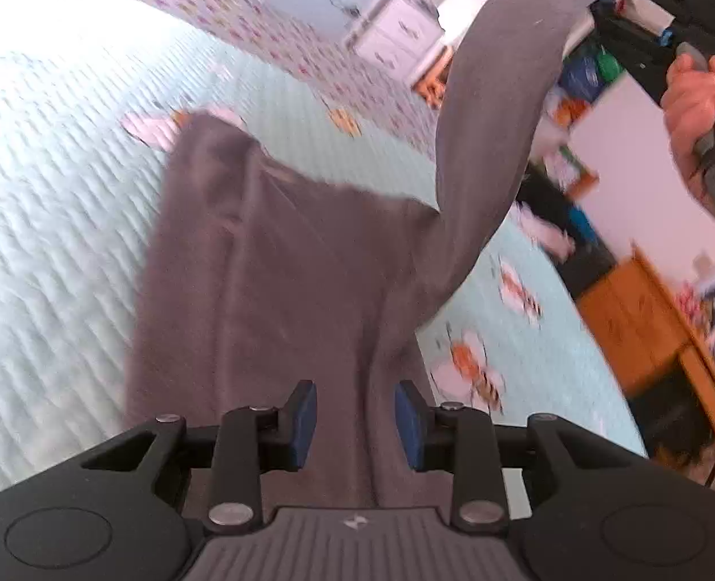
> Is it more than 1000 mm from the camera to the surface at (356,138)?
No
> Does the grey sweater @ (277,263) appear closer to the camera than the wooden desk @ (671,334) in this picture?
Yes
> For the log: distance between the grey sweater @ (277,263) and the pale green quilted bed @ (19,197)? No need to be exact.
198 mm
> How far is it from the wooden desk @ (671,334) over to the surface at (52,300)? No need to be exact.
1528 mm
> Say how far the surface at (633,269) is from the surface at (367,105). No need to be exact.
1101 mm
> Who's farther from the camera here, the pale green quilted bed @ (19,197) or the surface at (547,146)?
The surface at (547,146)
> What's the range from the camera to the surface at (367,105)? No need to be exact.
922 mm
